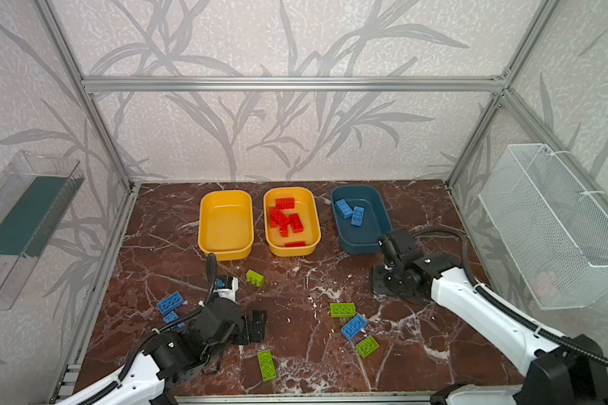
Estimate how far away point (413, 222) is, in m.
1.126
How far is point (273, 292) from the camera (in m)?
0.962
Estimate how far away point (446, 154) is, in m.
1.188
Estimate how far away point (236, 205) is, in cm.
115.3
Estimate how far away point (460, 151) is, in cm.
117.3
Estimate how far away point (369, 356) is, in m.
0.841
